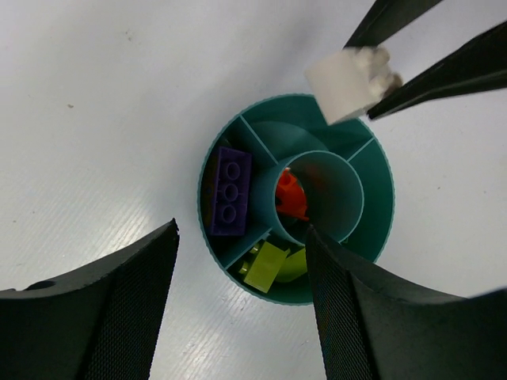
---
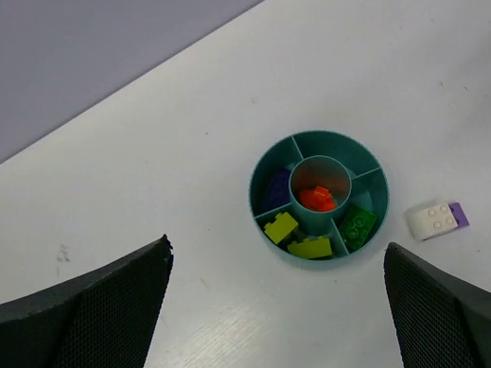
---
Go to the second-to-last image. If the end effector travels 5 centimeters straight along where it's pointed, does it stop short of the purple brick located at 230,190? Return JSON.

{"answer": true}

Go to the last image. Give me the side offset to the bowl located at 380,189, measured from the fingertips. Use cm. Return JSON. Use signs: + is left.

{"left_cm": -10.4}

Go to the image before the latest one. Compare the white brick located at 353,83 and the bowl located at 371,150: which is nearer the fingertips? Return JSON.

{"answer": "white brick"}

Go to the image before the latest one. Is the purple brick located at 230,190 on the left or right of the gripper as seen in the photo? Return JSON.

{"answer": "left"}

